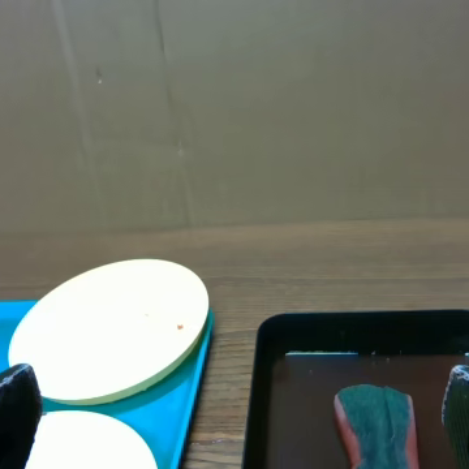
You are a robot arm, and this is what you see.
<question>Is the sponge on the gripper's right or left side?</question>
<answer>right</answer>
<question>What is the up/down distance the TCP must travel in the tool frame to align with the sponge, in millimetres? Count up as positive.</question>
<answer>-148</answer>
<question>The sponge — how far ahead of the fingertips along the approach axis, in millimetres?</question>
<answer>131</answer>
